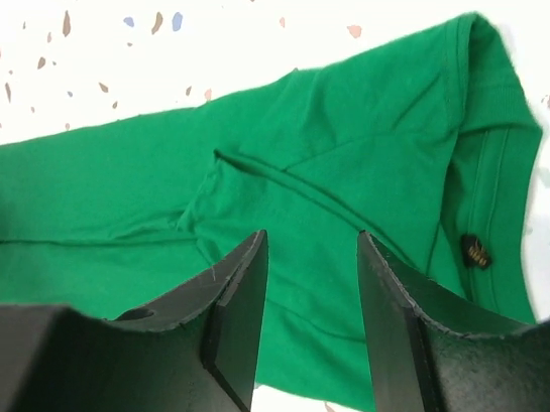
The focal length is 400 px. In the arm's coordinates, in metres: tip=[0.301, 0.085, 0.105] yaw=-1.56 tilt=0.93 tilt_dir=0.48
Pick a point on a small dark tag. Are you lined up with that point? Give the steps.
Small dark tag: at (475, 255)
Spot straight below the gripper: (388, 216)
Offset right in the picture ≈ 0.044 m
Offset up in the picture ≈ -0.018 m
Picture right, in the arm's axes = (cos(yaw), sin(yaw)) = (cos(-1.56), sin(-1.56)) = (0.011, -1.000)
Picture up, in the arm's axes = (-sin(yaw), cos(yaw)) = (1.000, 0.011)
Move = offset right × picture right + offset up × picture up = 0.044 × (0.011, -1.000) + (-0.018) × (1.000, 0.011) = (-0.018, -0.044) m
Target = tip + move = (0.301, 0.085) + (-0.018, -0.044) = (0.283, 0.041) m
Length of the move = √((-0.018)² + (-0.044)²) = 0.048 m
Lined up (within 0.02 m)? 0.048 ≥ 0.02, so no
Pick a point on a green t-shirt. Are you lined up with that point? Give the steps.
Green t-shirt: at (406, 141)
Spot straight below the gripper: (388, 216)
Offset right in the picture ≈ 0.012 m
Offset up in the picture ≈ 0.040 m
Picture right, in the arm's axes = (cos(yaw), sin(yaw)) = (cos(-1.56), sin(-1.56)) = (0.011, -1.000)
Picture up, in the arm's axes = (-sin(yaw), cos(yaw)) = (1.000, 0.011)
Move = offset right × picture right + offset up × picture up = 0.012 × (0.011, -1.000) + 0.040 × (1.000, 0.011) = (0.040, -0.012) m
Target = tip + move = (0.301, 0.085) + (0.040, -0.012) = (0.341, 0.073) m
Length of the move = √(0.040² + (-0.012)²) = 0.042 m
Lined up (within 0.02 m)? 0.042 ≥ 0.02, so no
